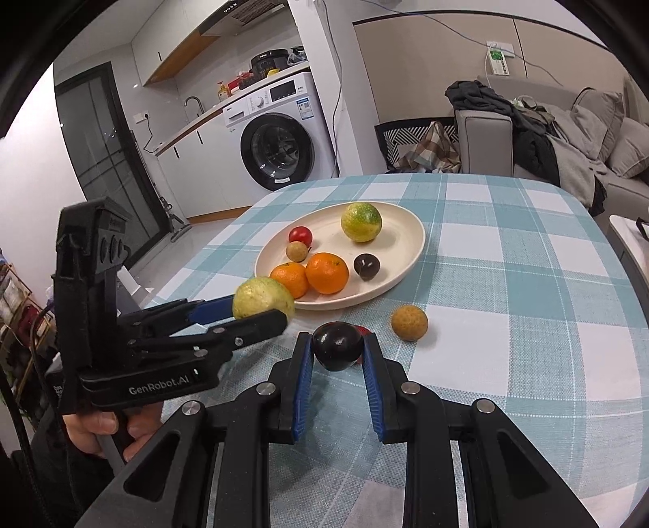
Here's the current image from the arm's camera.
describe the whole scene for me a round table with a blue and white checked cloth stands in a home, with a plate of fruit on it and a few more round items nearby. a hand is holding a black gripper on the left, and more gripper jaws reach in from the bottom. behind the table there's a kitchen area on the left and a grey sofa with cushions and clothes on the right.
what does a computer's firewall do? filters network traffic to block unwanted connections
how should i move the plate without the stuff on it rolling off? keep it level and lift it slowly with support on both sides, since the round items can roll.
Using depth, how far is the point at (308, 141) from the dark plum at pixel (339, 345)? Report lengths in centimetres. 126.8 cm
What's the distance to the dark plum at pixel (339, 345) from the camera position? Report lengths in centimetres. 10.9 cm
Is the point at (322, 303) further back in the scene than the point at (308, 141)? no
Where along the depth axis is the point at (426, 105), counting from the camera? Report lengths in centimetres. 125.1 cm
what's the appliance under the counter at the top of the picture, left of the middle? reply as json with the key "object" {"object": "washing machine"}
